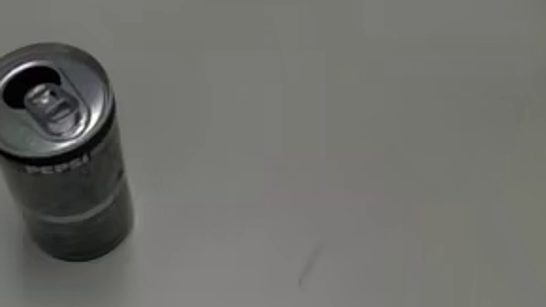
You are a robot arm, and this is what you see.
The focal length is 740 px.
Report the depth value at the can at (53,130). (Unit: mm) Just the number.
274
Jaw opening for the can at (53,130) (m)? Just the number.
0.049
